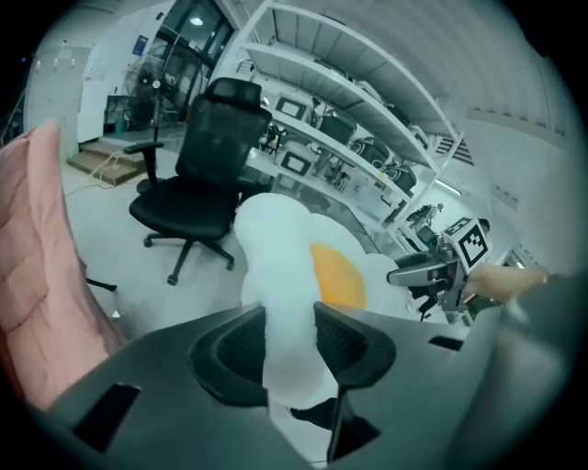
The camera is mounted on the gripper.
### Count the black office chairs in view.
There is one black office chair.

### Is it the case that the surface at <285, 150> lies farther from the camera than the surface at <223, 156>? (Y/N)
Y

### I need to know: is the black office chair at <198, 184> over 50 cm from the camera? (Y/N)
Y

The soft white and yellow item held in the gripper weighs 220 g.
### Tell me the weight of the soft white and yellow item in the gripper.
220 g

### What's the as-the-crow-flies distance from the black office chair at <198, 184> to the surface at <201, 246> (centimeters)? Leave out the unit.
45.7

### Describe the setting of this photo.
It is an indoor workspace with a pale floor and a large white shelving unit.

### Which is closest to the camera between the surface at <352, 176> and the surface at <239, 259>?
surface at <239, 259>

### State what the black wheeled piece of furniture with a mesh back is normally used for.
sitting on

